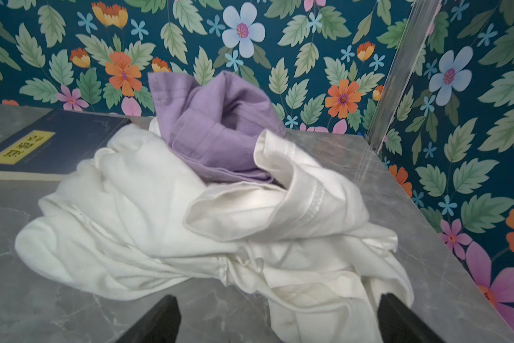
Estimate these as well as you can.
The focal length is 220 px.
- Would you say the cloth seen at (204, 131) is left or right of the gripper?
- Easy: left.
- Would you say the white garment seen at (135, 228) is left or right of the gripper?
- Easy: left.
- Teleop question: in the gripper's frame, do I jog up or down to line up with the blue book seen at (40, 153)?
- You'd move down.
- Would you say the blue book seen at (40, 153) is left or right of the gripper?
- Easy: left.
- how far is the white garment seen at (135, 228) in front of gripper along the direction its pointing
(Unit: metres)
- Approximately 0.052 metres.
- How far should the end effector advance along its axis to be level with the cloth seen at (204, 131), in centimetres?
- Close to 8.1 centimetres.
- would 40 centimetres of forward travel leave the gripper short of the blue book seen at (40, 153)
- no
